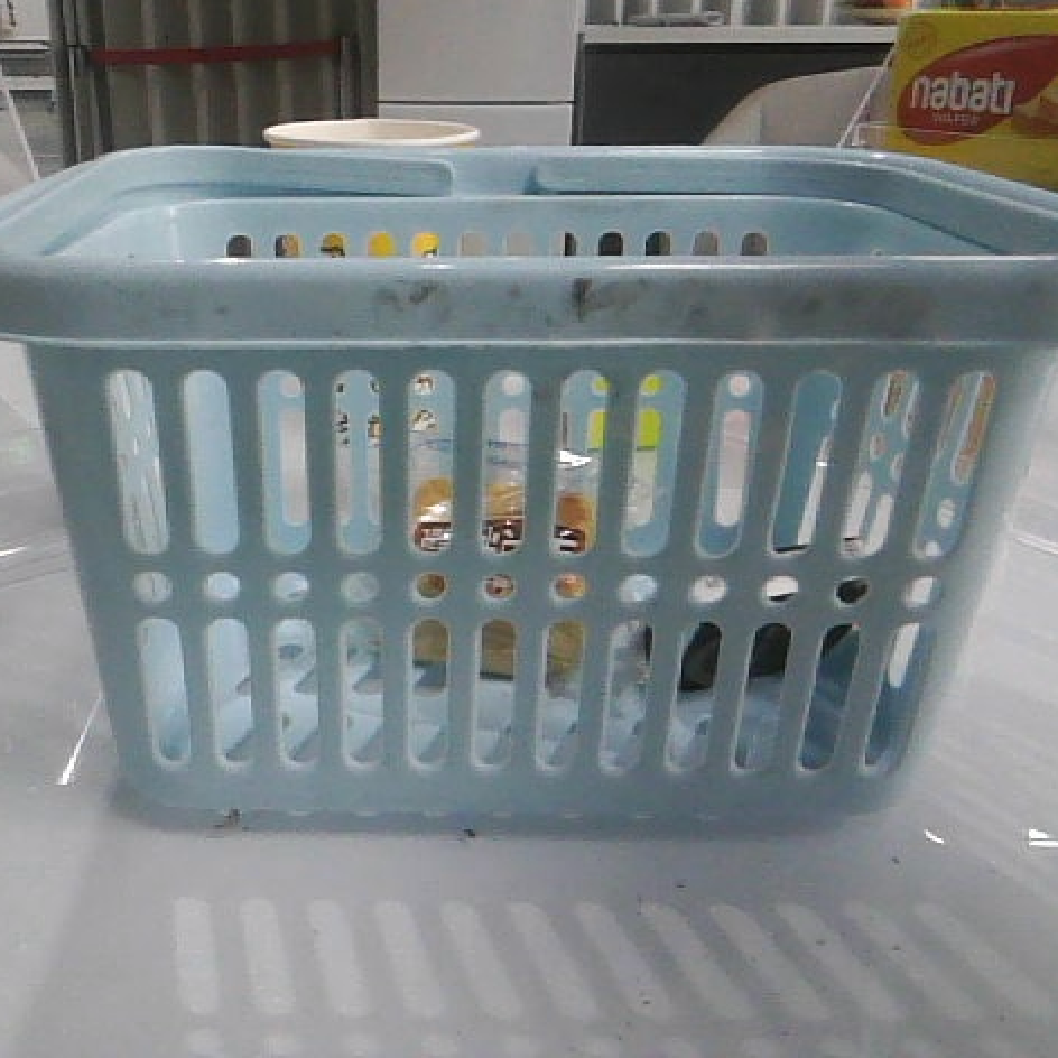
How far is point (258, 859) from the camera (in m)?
0.34
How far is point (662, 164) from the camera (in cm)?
44.6
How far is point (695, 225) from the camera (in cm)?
44.8
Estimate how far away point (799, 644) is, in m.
0.31
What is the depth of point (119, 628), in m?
0.31
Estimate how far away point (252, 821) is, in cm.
35.2
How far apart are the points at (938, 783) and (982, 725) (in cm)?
4.5
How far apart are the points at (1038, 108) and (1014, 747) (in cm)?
38.0
